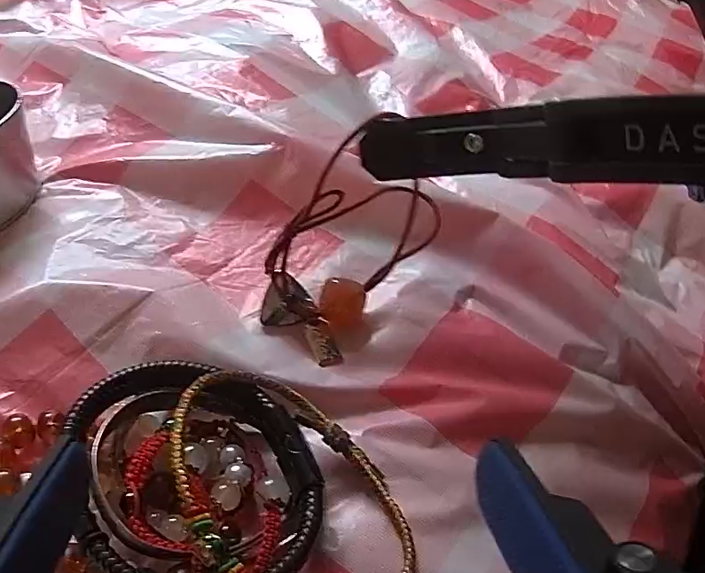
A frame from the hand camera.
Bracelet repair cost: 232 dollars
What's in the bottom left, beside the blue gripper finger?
A pile of bracelets

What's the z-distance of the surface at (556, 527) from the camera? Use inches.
3.2

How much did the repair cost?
The repair cost 232 dollars.

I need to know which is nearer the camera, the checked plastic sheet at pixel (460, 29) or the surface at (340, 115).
surface at (340, 115)

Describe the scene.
Several bracelets and beads are piled on a shiny red and white checked plastic sheet. A dark cord with an orange bead and small metallic pieces hangs from a black arm above the sheet. Two blue-tipped gripper fingers show at the bottom, and part of a metallic container is at the left edge.

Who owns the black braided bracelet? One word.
Unknown

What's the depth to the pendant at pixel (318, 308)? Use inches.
8.1

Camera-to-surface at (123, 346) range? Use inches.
7.4

